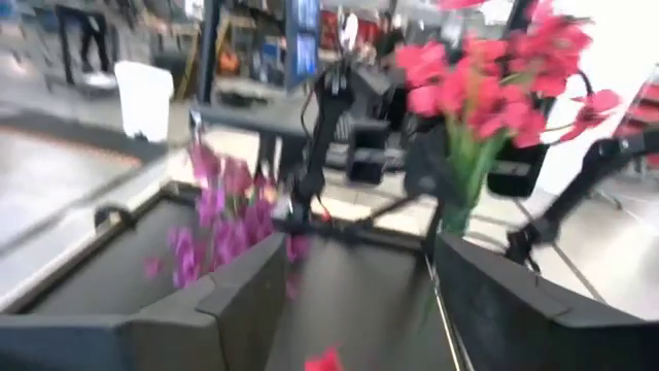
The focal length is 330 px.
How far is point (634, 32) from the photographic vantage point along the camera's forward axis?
3234 millimetres

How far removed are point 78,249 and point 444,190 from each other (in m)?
0.695

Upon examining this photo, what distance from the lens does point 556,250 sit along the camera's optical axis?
3.086 metres

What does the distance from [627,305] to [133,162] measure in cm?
408.7

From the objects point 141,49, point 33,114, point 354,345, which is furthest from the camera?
point 141,49

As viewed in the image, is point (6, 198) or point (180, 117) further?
point (180, 117)

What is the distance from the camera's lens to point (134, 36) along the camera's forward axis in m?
4.214

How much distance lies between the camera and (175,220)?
811mm

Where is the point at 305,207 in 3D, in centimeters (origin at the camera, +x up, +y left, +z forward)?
(-4.9, 7.2, 87.8)

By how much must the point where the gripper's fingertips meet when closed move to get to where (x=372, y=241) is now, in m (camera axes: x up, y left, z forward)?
(-0.124, -0.098, 0.797)

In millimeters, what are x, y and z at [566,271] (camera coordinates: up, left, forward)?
(-702, -1994, 2809)

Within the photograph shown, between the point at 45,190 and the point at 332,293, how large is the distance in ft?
7.953

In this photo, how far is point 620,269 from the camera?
301.0cm

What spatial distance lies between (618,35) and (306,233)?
13.420 feet

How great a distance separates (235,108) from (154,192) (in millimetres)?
499

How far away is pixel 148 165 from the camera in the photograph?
2.771m

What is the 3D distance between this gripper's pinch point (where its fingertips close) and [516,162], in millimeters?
271

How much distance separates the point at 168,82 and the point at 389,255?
2.929 metres

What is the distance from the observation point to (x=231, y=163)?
1.327ft

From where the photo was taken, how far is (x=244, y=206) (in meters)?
0.417

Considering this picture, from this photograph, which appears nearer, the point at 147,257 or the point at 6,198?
the point at 147,257

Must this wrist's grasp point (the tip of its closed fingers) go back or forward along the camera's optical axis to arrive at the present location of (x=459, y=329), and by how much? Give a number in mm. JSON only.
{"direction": "back", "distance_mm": 20}

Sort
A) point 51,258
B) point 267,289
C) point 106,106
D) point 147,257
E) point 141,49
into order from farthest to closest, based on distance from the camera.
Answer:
1. point 141,49
2. point 106,106
3. point 51,258
4. point 147,257
5. point 267,289

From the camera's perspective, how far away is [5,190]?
2104 millimetres

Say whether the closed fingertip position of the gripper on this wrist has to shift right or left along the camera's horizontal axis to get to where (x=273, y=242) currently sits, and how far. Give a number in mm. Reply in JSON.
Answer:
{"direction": "left", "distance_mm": 27}

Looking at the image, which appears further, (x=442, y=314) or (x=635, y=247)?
(x=635, y=247)

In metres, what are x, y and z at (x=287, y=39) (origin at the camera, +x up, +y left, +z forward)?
(0.493, 0.148, 1.098)
